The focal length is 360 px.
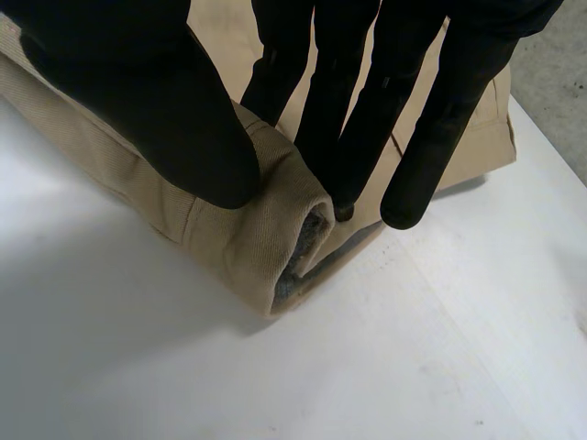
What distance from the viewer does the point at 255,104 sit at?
5.33 inches

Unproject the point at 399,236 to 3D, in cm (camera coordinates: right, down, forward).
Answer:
(7.2, 1.3, 23.9)

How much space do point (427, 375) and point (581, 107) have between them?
60.4 cm

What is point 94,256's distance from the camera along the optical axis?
0.13 meters

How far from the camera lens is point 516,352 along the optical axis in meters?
0.24

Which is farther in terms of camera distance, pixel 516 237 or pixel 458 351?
pixel 516 237

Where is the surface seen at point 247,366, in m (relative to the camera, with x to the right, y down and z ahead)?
(-0.017, 0.059, 0.143)

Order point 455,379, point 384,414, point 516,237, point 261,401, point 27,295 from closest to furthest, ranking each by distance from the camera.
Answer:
point 27,295
point 261,401
point 384,414
point 455,379
point 516,237

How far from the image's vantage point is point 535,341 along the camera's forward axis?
0.27m

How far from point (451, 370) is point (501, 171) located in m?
0.28

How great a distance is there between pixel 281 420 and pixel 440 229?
188mm

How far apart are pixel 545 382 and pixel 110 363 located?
275mm

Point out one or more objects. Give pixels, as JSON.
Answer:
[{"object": "tan cloth", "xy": [267, 238]}]

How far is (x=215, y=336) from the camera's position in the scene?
0.468 ft

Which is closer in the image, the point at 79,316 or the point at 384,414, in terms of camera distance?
the point at 79,316

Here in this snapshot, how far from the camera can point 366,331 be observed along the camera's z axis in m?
0.18

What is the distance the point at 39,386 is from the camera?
0.353ft

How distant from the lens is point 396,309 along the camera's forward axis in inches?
8.03
